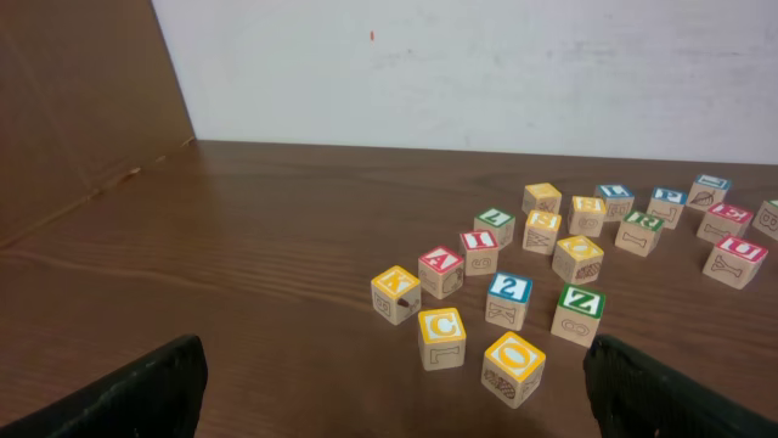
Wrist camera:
Align with the cube at pixel <514, 360>: left or right? Use a full sentence.
To center on the cube at pixel <514, 360>, the arm must translate right.
how far do the fingers have to go forward to get to the cube at pixel <514, 360>
I need it in centimeters. Round it. Use a full sentence.
The axial distance from the jaws to the cube at pixel <514, 360> is 12 centimetres.
Quick check: fingertips to the green block at pixel <581, 299>, along the approach axis, how far in centimeters? Round it. Use a full sentence.
Ignoring sideways offset, the green block at pixel <581, 299> is ahead of the fingertips along the gripper's axis by 17 centimetres.
For alignment with the cube at pixel <514, 360>, how much vertical motion in the tool frame does the gripper need in centimeters? Round it. Use a full sentence.
To bring the jaws onto the cube at pixel <514, 360> vertically in the wrist view, the gripper should travel 12 centimetres down.
Determine whether the green block at pixel <581, 299> is positioned to the right of the gripper in the frame. True or false?
true
